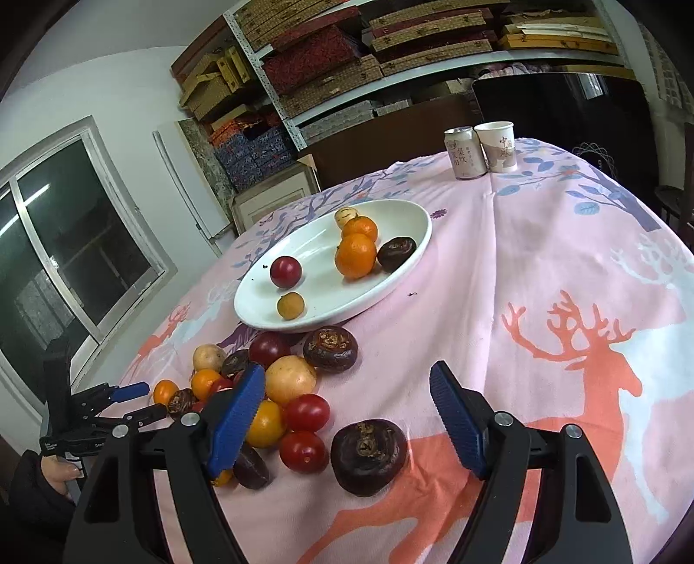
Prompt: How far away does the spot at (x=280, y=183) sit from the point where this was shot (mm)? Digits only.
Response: 1342

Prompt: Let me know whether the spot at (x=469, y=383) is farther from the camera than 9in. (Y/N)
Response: N

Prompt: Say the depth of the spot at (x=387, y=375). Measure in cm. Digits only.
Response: 18.7

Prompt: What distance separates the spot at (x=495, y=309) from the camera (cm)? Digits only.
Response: 18.2

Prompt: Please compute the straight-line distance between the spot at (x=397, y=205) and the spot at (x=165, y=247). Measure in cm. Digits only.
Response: 140.6

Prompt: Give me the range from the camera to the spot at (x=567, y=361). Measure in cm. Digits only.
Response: 12.3

